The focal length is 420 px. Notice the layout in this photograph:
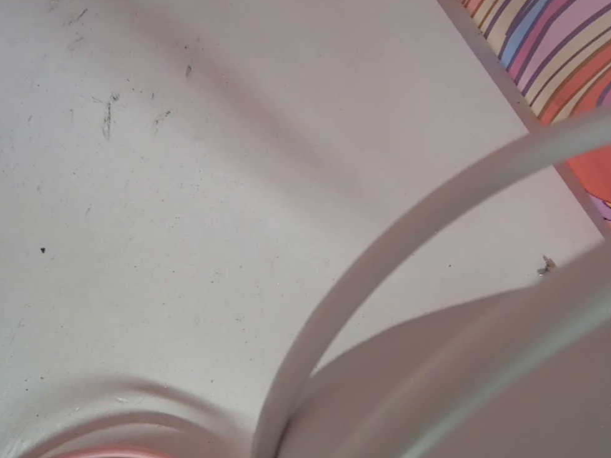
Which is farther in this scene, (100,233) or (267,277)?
(267,277)

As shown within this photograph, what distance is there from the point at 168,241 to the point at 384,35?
213 mm

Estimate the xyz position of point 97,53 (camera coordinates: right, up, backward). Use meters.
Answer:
(-0.106, 0.083, -0.210)

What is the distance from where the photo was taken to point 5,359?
192 millimetres

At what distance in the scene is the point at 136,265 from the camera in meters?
0.229

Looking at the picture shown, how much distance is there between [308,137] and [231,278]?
0.339ft

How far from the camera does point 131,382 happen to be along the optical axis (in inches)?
9.11

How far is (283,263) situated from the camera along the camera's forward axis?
11.40 inches

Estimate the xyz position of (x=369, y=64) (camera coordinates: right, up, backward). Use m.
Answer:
(0.044, 0.110, -0.321)

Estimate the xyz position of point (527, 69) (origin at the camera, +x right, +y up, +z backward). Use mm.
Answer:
(211, 142, -445)

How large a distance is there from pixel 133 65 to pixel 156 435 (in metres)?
0.201

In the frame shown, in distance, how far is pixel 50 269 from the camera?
20.2 cm

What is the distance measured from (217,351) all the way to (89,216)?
0.368 feet

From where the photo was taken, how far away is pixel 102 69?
212 mm

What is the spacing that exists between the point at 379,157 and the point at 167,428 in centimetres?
23.6

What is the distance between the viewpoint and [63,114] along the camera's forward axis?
0.202 metres

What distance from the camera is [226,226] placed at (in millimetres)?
262

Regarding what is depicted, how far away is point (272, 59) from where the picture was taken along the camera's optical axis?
27.2cm

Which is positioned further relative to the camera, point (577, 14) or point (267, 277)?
point (577, 14)

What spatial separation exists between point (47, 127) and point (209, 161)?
87 millimetres

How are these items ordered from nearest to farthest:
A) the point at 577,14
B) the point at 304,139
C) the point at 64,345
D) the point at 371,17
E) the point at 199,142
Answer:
the point at 64,345
the point at 199,142
the point at 304,139
the point at 371,17
the point at 577,14

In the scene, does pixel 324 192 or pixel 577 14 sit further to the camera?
pixel 577 14

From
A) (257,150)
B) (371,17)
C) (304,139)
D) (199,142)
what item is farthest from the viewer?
(371,17)
